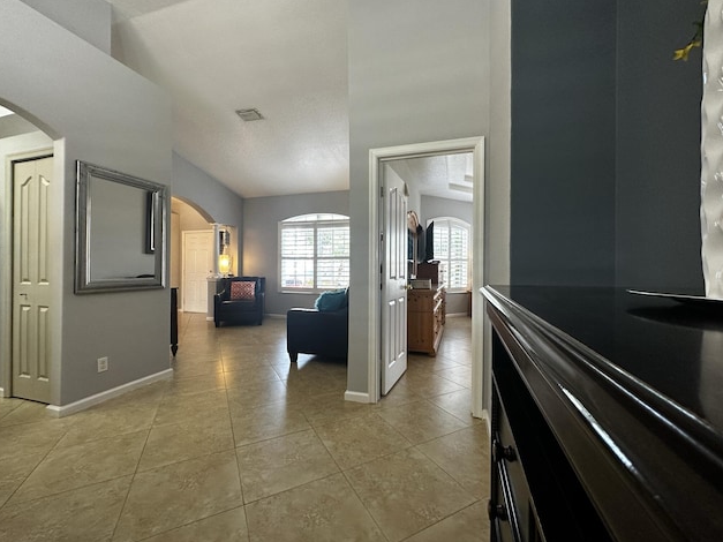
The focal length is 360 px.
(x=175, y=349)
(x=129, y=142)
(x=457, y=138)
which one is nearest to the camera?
(x=457, y=138)

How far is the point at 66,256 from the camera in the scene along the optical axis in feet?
8.82

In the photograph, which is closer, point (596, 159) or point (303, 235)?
point (596, 159)

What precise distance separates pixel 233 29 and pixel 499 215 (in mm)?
3690

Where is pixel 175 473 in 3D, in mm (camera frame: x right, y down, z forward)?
(-1009, 1100, 1941)

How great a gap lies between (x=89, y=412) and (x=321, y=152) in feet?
15.6

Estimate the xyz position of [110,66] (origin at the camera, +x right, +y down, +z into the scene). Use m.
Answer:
(-2.14, -1.74, 3.03)

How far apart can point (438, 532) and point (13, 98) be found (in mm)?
3580

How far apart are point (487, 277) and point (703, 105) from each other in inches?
79.9

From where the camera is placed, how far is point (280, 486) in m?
1.84

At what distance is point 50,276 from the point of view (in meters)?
2.80

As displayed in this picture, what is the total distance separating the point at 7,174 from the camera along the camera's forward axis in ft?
9.72

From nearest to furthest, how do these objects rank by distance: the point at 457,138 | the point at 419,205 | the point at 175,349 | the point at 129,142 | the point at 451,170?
the point at 457,138, the point at 129,142, the point at 175,349, the point at 451,170, the point at 419,205

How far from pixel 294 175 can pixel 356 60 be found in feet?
14.0

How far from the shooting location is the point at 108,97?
3.01m

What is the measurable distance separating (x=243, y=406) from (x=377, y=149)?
2326 millimetres

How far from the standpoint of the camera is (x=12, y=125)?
3.15 meters

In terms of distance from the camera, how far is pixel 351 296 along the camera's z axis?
293 cm

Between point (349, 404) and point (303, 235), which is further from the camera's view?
point (303, 235)

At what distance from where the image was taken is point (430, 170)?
5.99 metres

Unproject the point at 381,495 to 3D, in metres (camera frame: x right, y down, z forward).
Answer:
(0.10, 1.11, 1.77)

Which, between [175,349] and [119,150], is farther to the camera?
[175,349]

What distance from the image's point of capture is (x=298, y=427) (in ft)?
8.18
